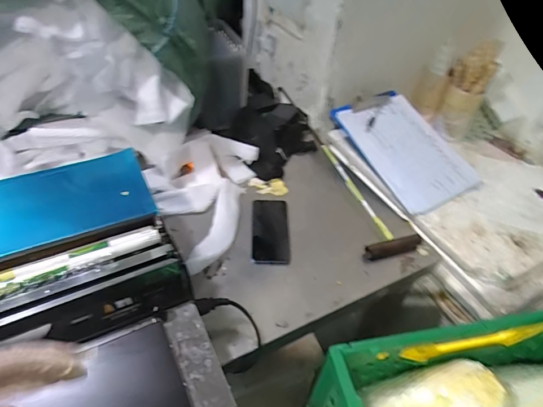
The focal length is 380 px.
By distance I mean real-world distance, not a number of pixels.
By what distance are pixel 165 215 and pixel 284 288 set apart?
0.29m

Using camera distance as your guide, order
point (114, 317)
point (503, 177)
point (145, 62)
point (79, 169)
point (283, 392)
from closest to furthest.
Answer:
point (114, 317) → point (79, 169) → point (145, 62) → point (283, 392) → point (503, 177)

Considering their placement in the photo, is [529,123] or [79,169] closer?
[79,169]

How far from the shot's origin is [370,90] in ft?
3.30

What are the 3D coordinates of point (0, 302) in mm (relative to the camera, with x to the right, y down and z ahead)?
(-316, 115, 438)

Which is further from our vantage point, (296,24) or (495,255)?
(296,24)

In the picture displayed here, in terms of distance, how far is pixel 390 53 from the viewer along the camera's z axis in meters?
0.93

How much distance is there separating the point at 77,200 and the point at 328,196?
0.49 meters

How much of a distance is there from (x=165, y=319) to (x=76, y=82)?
0.50 m

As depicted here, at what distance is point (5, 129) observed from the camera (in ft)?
2.52

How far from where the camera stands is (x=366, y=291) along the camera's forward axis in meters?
0.67

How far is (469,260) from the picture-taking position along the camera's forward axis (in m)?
0.71

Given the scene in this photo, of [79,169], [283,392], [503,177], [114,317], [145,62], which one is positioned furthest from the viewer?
[503,177]

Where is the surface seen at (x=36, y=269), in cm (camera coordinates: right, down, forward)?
(-29.4, 8.2, 47.0)

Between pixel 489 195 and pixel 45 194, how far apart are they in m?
0.88

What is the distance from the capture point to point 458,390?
43.8cm

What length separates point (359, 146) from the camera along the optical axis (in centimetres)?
87.7

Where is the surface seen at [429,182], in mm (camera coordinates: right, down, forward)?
(359, -47, 852)

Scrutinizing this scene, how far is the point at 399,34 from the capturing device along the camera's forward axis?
890 millimetres

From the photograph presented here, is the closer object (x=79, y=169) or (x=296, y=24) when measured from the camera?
(x=79, y=169)

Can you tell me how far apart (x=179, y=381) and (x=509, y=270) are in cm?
61.9

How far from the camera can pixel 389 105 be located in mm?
942

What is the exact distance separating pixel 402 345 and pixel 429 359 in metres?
0.08
